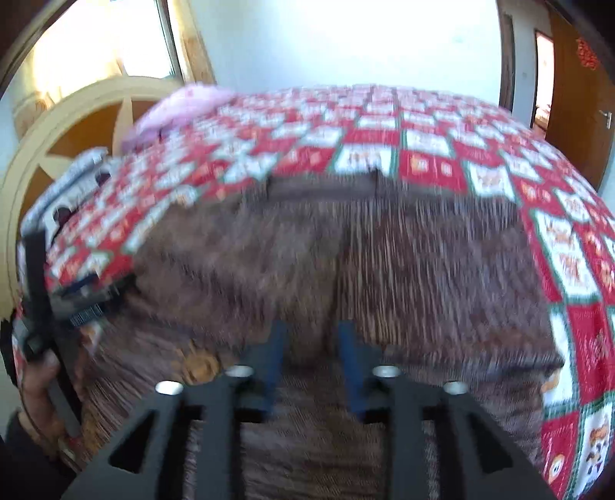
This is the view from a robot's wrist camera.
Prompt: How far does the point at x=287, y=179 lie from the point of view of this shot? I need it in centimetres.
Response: 27.5 centimeters

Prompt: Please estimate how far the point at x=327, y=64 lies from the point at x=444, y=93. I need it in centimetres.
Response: 120.0 centimeters

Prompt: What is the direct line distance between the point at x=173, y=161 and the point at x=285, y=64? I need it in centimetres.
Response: 178.0 centimeters

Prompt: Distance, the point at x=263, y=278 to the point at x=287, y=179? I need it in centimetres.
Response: 15.3 centimeters

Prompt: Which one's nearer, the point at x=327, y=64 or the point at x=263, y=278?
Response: the point at x=263, y=278

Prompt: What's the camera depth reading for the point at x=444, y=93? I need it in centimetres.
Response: 75.2 centimeters

